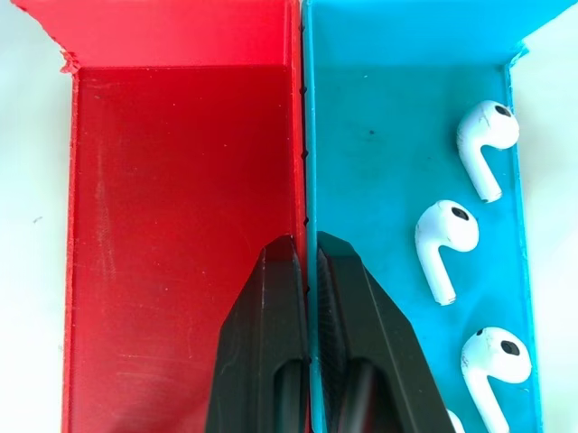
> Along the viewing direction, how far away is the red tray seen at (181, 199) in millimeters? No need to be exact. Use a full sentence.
The camera depth at the red tray seen at (181, 199) is 143 mm.
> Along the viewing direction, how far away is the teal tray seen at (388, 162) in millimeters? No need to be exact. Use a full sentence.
The camera depth at the teal tray seen at (388, 162) is 164 mm.
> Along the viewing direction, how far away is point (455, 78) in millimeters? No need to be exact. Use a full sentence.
The camera depth at point (455, 78) is 169 mm.
